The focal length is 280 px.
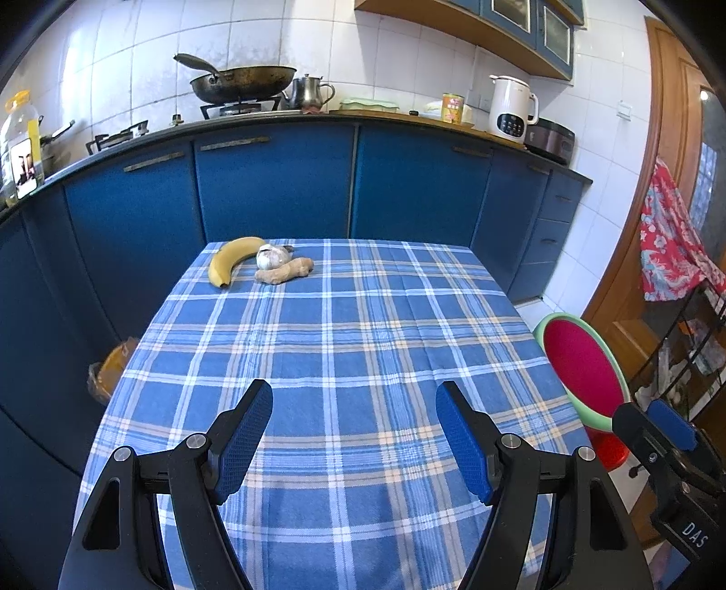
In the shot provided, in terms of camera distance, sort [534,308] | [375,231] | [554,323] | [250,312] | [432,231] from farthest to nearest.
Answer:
[534,308]
[432,231]
[375,231]
[554,323]
[250,312]

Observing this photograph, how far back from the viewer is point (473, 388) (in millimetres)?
287

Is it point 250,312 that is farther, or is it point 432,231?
point 432,231

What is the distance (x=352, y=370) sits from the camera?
29.8 centimetres

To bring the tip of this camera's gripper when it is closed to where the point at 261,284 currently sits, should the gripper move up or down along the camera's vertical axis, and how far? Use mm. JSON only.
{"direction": "up", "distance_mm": 74}

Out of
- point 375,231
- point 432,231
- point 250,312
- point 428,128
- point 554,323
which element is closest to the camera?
point 250,312

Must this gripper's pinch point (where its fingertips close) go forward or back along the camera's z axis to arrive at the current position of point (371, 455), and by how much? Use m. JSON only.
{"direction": "forward", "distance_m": 0.093}

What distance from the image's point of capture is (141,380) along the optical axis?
0.247m

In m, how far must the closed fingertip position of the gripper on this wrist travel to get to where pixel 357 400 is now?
0.148

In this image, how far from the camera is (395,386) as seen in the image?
0.284 meters

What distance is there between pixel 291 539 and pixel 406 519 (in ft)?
0.302

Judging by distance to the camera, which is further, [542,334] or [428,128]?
[428,128]

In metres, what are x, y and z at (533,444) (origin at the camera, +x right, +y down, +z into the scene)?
(0.186, 0.141, 0.227)

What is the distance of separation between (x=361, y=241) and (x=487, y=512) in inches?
19.25

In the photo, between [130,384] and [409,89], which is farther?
[409,89]

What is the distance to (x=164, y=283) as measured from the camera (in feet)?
2.038

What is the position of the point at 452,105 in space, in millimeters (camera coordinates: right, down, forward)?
(317, -676, 708)

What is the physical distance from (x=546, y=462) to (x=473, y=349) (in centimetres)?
28.2

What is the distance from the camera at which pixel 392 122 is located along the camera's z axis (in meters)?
0.583

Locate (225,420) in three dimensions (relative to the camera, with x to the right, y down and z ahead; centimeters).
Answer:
(-4.4, 3.7, 8.2)

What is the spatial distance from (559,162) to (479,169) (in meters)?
0.716

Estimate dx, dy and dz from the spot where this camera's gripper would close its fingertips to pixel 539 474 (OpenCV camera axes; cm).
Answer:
(5.2, 1.2, -7.4)

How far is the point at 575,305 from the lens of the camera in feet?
3.996

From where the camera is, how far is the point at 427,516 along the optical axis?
0.585ft

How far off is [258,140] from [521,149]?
2.728 ft

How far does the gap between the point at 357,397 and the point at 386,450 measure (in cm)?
6.3

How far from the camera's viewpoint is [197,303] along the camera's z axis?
364 millimetres
